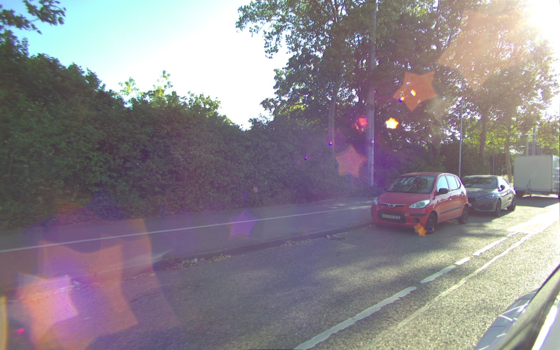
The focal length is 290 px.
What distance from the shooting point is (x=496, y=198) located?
33.3ft

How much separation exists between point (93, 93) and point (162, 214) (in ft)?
16.8

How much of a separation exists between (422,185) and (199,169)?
7017mm

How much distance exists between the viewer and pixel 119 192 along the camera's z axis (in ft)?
24.5

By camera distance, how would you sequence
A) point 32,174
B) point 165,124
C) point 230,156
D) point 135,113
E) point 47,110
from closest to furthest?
point 32,174, point 47,110, point 135,113, point 165,124, point 230,156

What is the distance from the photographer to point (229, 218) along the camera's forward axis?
8.00 metres

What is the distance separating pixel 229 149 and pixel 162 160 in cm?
239

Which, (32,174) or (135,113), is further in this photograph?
(135,113)

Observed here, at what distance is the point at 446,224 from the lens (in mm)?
8359

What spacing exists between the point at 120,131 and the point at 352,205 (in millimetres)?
8265

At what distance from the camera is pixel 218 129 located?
999cm

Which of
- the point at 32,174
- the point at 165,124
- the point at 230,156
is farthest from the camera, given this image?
the point at 230,156

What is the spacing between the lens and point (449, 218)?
803 centimetres

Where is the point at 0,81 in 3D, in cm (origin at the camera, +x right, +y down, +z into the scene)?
(-650, -205, 681)

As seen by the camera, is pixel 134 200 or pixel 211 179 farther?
pixel 211 179

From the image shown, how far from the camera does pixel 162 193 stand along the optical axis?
27.7ft

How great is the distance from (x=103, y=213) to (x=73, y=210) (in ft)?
2.09

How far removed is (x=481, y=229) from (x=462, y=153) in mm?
23779

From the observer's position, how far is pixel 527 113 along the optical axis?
34873mm

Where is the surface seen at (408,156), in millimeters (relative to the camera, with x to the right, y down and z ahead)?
(8682, -960, 19014)

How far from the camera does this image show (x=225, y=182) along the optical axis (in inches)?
370

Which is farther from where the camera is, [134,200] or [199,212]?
[199,212]

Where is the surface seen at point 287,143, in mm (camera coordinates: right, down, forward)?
(502, -1190, 12553)
